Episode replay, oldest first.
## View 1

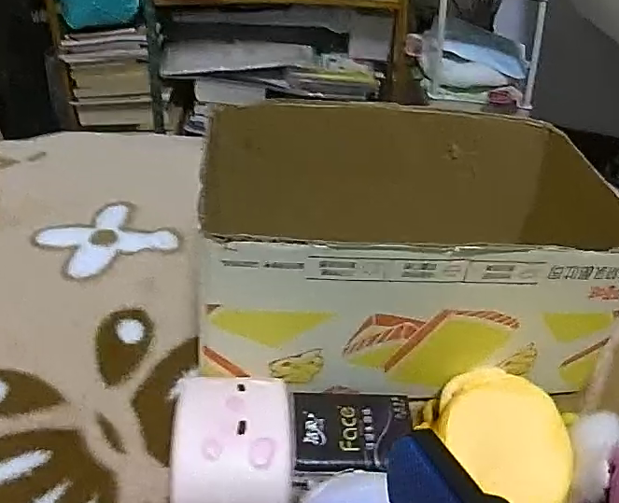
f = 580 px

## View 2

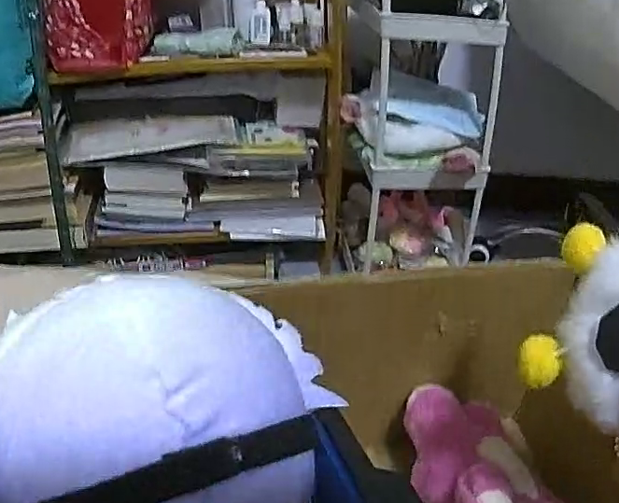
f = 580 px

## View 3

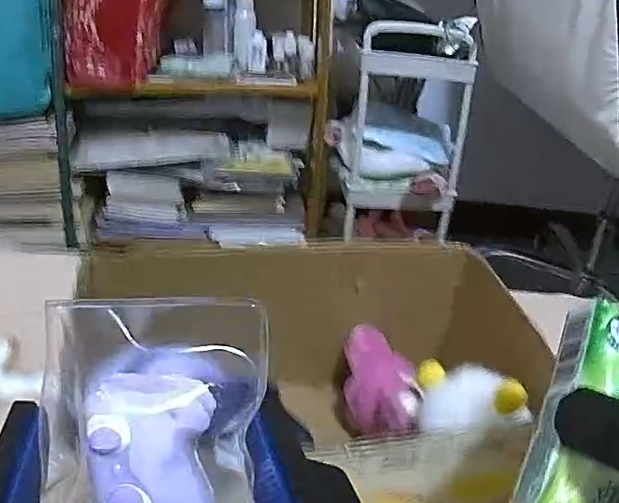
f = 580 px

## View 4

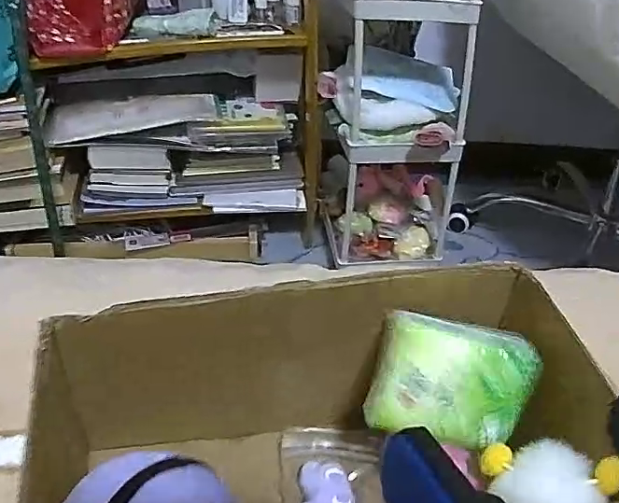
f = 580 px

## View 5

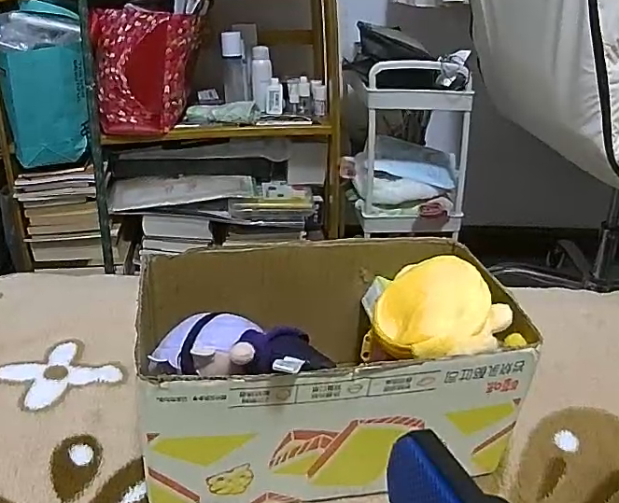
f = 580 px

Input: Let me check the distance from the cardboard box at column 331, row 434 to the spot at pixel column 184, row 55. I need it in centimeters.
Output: about 91.1 cm
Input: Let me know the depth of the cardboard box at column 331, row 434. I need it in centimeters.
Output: about 31.6 cm
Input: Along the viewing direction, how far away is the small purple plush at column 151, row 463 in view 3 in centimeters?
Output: about 11.2 cm
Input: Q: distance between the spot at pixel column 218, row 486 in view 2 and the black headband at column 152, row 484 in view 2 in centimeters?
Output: about 1.0 cm
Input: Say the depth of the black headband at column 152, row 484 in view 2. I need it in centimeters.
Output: about 7.7 cm
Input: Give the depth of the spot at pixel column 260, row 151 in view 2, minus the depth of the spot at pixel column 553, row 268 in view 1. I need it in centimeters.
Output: 72.3 cm
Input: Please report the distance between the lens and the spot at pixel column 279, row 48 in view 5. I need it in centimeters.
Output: about 124.6 cm
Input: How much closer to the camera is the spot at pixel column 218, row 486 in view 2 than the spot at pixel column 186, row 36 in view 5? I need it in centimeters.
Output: 95.6 cm
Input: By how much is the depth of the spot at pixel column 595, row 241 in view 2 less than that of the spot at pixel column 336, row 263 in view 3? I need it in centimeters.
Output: 17.8 cm
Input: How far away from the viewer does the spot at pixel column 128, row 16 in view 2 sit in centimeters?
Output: about 81.6 cm
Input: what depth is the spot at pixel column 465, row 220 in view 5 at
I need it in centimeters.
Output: about 156.2 cm
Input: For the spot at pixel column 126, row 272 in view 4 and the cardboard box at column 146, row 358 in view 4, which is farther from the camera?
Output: the spot at pixel column 126, row 272 in view 4
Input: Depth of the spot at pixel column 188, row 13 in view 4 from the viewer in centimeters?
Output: about 90.5 cm
